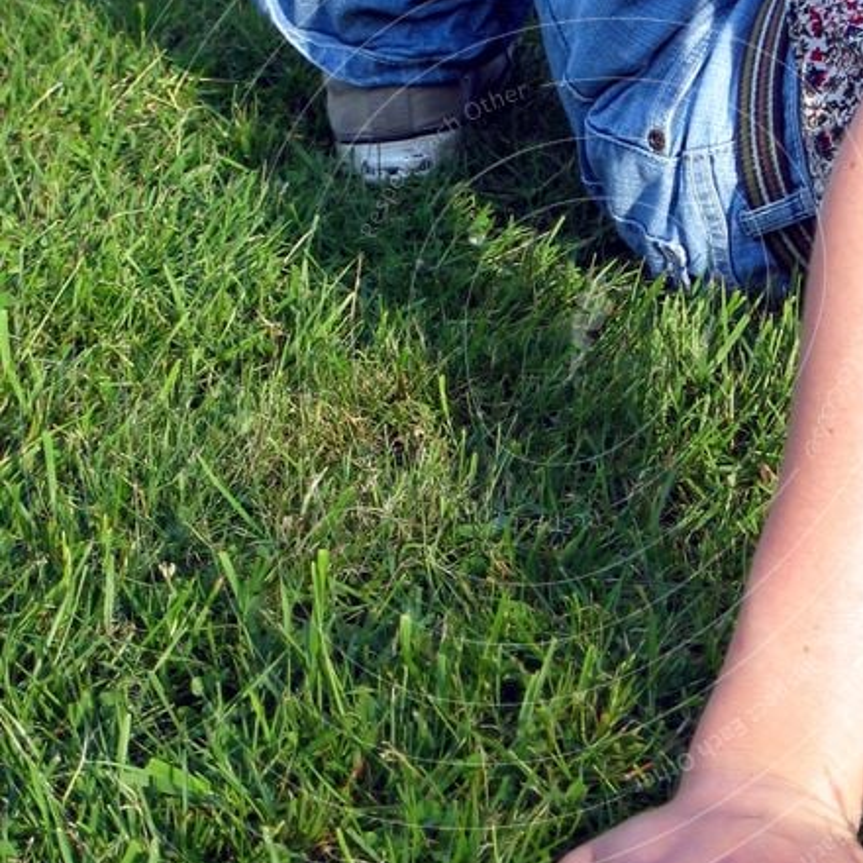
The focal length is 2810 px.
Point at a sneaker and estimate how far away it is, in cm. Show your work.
Location: (406, 122)
Edge pixels: (336, 146), (508, 69)
Span in the image = √((508 − 336)² + (146 − 69)²) = 188 px
Actual span ≈ 13.0 cm
Distance from the camera = focal length × actual span ÷ span in the image = 2810 × 13.0 ÷ 188 = 194.3 cm
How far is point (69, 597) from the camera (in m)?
1.48
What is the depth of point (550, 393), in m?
1.68
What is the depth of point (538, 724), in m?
1.44
